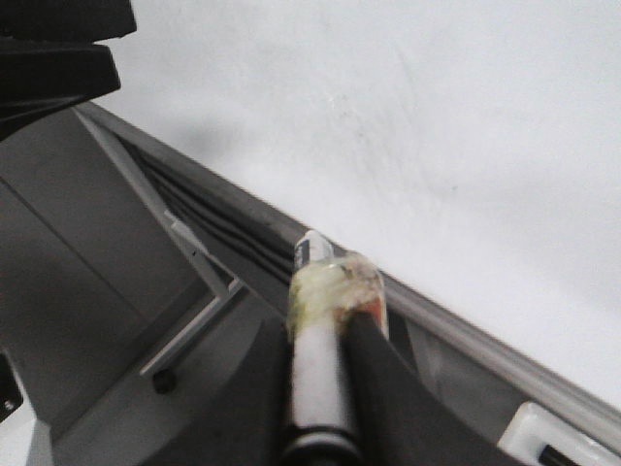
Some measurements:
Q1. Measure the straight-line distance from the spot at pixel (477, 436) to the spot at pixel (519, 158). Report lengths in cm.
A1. about 20.2 centimetres

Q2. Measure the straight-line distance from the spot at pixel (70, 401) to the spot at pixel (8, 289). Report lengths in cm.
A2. about 42.6 centimetres

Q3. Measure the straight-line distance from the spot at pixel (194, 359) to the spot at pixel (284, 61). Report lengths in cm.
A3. about 117.8 centimetres

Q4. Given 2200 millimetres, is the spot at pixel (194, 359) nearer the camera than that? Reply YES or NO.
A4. YES

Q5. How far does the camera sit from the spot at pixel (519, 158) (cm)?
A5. about 24.1 centimetres

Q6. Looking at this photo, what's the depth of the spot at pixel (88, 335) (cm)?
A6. about 122.0 centimetres

